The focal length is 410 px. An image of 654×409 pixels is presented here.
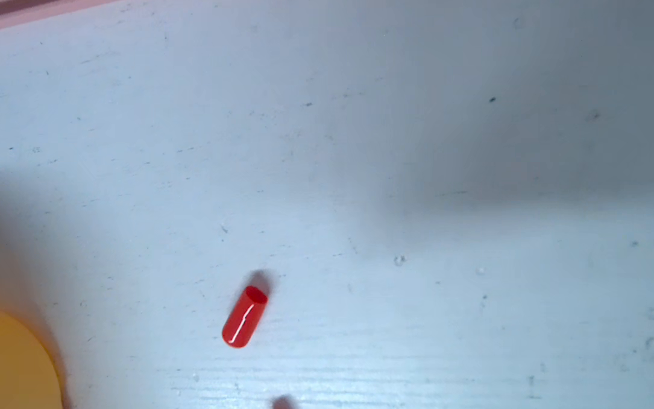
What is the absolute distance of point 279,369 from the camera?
16.7 centimetres

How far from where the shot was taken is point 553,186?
0.136 meters

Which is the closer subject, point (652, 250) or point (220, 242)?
point (652, 250)

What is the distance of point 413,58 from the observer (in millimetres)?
140

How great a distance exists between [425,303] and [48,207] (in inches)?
6.77

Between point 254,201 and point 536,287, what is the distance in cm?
10.5

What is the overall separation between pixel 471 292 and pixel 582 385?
4.7 cm

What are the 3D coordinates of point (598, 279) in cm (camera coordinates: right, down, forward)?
(8.9, 2.3, 13.7)

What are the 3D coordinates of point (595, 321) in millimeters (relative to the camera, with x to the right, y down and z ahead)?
(89, 37, 139)

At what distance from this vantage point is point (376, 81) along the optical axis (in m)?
0.144

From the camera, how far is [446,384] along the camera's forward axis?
153mm

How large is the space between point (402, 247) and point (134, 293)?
0.394ft

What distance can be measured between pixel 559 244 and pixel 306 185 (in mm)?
88

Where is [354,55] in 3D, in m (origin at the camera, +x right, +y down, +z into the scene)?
(0.009, -0.049, 0.144)

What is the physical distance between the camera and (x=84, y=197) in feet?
0.581

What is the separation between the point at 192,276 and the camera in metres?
0.170

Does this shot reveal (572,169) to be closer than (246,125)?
Yes

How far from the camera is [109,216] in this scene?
17.5cm

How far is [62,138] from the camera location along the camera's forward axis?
0.175m

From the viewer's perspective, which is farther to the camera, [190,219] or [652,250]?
[190,219]
